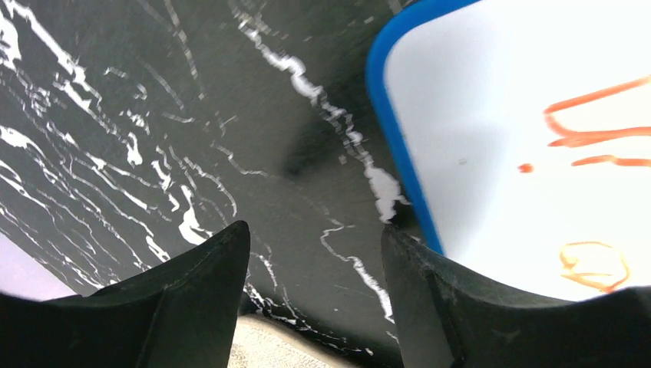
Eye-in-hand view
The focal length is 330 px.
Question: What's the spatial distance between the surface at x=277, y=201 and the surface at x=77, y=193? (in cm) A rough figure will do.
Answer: My estimate is 16 cm.

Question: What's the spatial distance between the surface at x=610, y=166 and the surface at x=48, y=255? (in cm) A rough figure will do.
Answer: My estimate is 42 cm.

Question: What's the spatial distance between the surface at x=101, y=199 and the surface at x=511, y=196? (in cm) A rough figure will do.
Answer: My estimate is 24 cm.

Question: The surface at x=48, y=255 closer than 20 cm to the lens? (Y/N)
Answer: N

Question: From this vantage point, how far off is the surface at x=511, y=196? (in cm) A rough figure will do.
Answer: Roughly 12 cm from the viewpoint.

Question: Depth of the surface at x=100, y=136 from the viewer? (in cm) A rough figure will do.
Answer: 18 cm or so.

